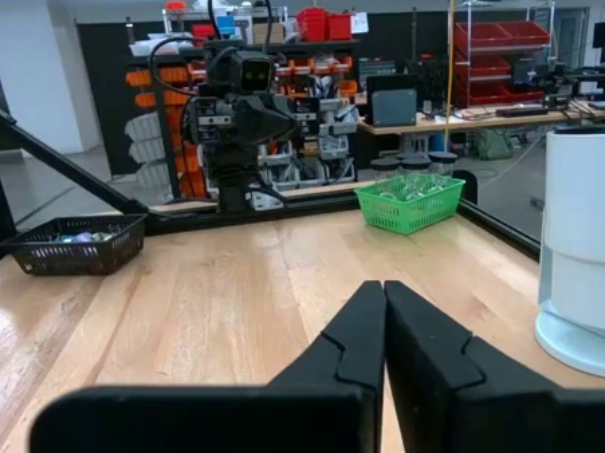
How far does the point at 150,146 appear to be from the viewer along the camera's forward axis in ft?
8.65

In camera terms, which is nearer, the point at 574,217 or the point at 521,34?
the point at 574,217

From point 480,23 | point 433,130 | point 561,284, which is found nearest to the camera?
point 561,284

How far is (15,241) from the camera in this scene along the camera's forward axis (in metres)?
0.61

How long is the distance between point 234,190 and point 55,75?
417.0 centimetres

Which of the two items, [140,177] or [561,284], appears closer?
[561,284]

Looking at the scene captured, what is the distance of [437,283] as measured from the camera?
1.630 ft

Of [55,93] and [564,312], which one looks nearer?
[564,312]

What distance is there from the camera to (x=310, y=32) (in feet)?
7.29

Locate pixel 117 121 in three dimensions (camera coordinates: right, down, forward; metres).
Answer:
(-1.518, -0.869, 3.750)

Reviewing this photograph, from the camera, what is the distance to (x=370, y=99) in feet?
7.43

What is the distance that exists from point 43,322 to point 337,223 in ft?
1.38

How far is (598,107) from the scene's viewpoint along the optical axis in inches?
98.22

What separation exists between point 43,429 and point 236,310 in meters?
0.46

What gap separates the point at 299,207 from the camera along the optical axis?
76.6cm

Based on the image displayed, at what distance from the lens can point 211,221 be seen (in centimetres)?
74.7

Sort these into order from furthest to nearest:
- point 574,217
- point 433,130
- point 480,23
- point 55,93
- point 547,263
point 55,93
point 480,23
point 433,130
point 547,263
point 574,217

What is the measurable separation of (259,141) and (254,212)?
21.5cm

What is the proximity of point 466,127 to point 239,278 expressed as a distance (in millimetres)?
2022

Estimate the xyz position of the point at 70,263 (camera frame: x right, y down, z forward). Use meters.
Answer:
(-0.302, 0.048, 0.599)

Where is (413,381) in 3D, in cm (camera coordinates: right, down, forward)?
(1.9, 2.7, 7.4)

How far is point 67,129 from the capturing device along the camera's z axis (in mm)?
4247

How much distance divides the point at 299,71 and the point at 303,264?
182.5cm
